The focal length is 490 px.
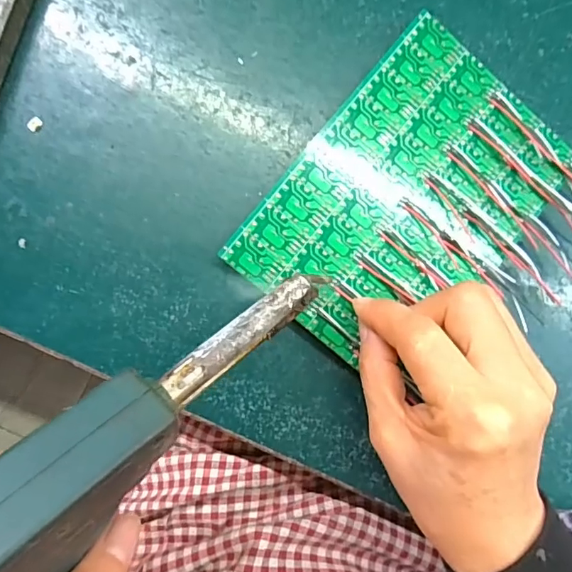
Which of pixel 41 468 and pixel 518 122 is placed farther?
pixel 518 122

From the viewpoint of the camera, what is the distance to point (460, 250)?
0.263 m

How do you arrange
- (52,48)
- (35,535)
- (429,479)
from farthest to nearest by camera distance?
(52,48) > (429,479) > (35,535)

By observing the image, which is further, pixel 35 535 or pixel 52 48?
pixel 52 48

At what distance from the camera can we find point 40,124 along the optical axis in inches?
9.91

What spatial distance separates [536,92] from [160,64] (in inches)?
8.25

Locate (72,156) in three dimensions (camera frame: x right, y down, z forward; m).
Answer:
(-0.111, -0.067, 0.254)

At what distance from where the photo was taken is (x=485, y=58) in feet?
0.914

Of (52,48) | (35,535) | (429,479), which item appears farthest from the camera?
(52,48)

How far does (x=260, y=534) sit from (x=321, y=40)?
0.293 meters

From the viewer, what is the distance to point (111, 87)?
10.09 inches

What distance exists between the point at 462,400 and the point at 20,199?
230 mm

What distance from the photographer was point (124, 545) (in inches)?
7.38

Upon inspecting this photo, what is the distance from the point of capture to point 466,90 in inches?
10.33

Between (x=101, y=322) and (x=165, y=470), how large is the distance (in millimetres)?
137

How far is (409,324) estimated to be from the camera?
0.681ft

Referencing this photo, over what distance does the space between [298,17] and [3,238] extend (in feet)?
0.633

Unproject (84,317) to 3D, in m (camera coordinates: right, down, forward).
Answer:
(-0.106, 0.017, 0.256)

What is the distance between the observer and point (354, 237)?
256 millimetres

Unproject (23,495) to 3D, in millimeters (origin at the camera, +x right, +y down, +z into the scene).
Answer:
(-73, 58, 135)

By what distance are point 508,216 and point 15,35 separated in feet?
0.884

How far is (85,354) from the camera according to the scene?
0.258m

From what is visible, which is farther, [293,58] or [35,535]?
[293,58]
